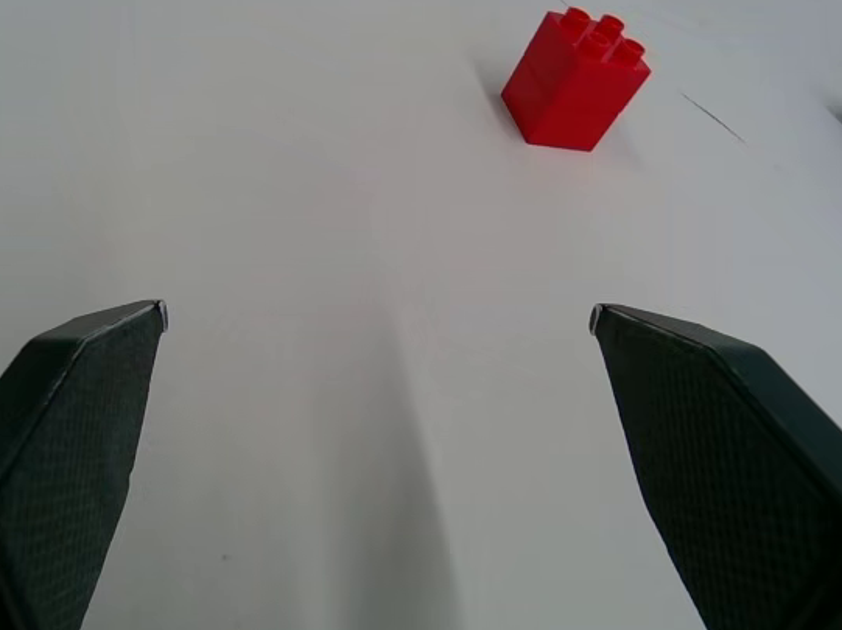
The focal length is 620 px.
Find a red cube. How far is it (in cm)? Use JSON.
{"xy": [576, 80], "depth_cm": 21.8}
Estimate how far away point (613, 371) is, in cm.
9.4
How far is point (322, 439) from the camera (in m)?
0.133
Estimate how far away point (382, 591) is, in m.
0.115
